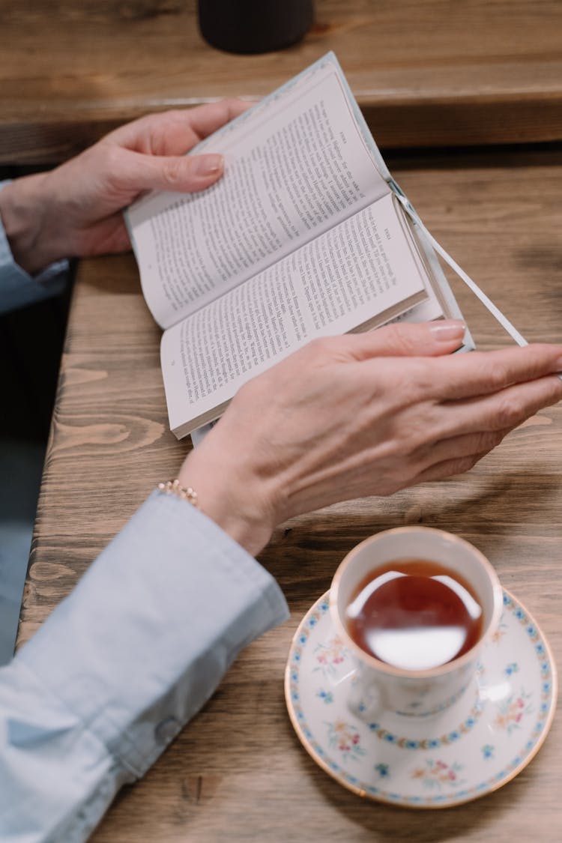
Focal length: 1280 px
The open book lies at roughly 774 mm from the camera.
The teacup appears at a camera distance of 562 mm.
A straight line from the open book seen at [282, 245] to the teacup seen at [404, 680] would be 311 mm long.
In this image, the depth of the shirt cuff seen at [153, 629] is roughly 594 mm.
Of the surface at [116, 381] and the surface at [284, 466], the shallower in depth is the surface at [284, 466].
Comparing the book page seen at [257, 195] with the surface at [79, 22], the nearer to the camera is the book page seen at [257, 195].
